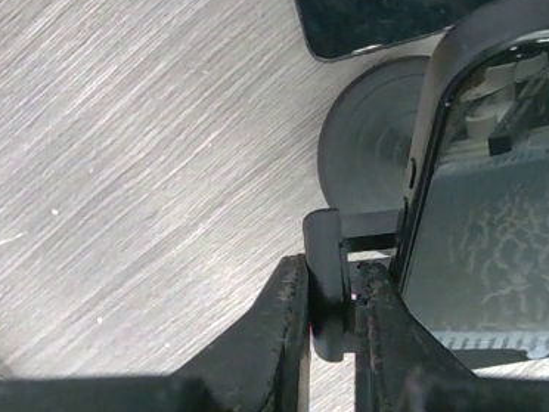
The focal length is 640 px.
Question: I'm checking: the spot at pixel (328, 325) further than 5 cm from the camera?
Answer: yes

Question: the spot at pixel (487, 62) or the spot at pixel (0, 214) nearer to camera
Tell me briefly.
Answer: The spot at pixel (487, 62) is in front.

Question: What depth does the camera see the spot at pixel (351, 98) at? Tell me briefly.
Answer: Estimated at 36.3 cm.

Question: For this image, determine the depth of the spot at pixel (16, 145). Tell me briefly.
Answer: 40.7 cm.

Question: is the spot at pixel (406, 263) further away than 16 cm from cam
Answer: no

